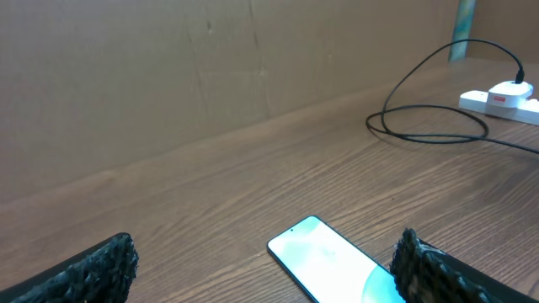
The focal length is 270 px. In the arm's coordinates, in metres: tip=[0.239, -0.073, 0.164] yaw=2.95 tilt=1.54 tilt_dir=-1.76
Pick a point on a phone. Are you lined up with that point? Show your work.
Phone: at (338, 274)
Going straight down, the gripper lands: below the image
Gap right in the image ≈ 0.047 m
Gap up in the image ≈ 0.112 m
Image right, in the arm's axes = (cos(yaw), sin(yaw)) = (cos(2.95), sin(2.95)) = (-0.982, 0.190)
Image up, in the arm's axes = (-sin(yaw), cos(yaw)) = (-0.190, -0.982)
Move = gap right × image right + gap up × image up = 0.047 × (-0.982, 0.190) + 0.112 × (-0.190, -0.982) = (-0.067, -0.101) m
Goal = tip + move = (0.239, -0.073) + (-0.067, -0.101) = (0.172, -0.174) m
Length of the move = √((-0.067)² + (-0.101)²) = 0.121 m
Lined up (within 0.02 m)? 0.121 ≥ 0.02, so no
